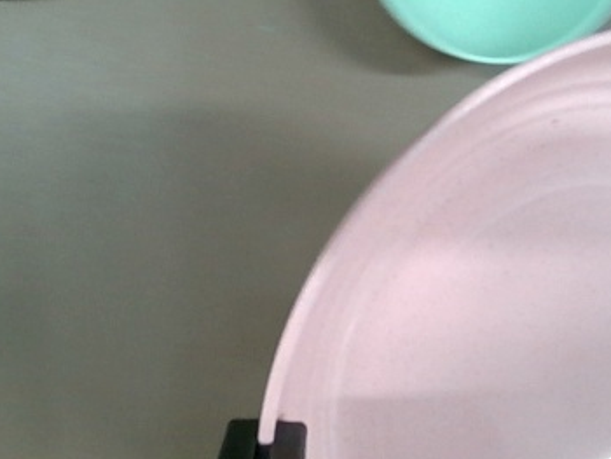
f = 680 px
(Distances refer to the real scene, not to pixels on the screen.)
* **Euclidean distance the spot at pixel (419, 248) to the spot at pixel (449, 313):** 2.4 centimeters
* **lens-to-spot at pixel (2, 215) distance:** 36.7 centimeters
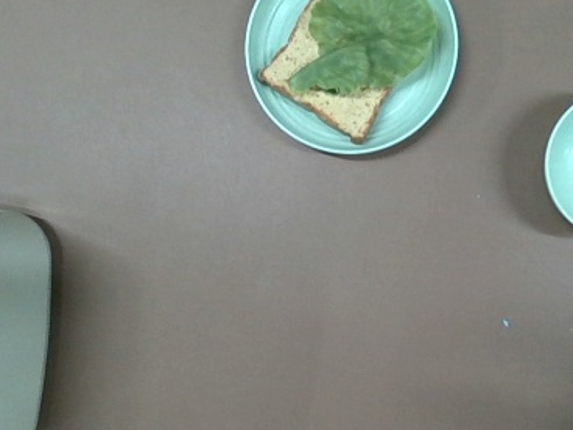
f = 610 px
* **Euclidean distance the spot at pixel (338, 399) to the spot at pixel (519, 190):** 26.9 centimeters
* **lens-to-spot at pixel (265, 2) distance:** 59.2 centimeters
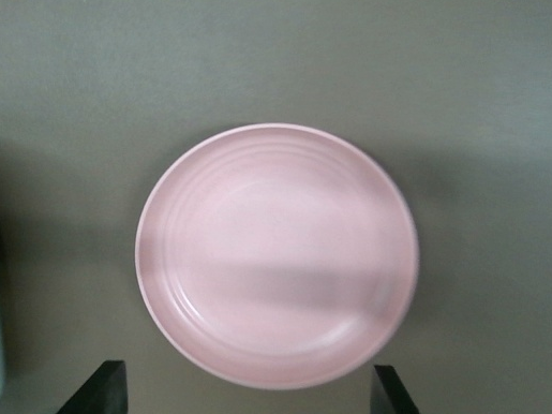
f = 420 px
* **Euclidean distance the spot at pixel (77, 116) to the spot at pixel (407, 50):** 23.3 centimeters
* **lens-to-spot at pixel (9, 304) distance:** 33.3 centimeters
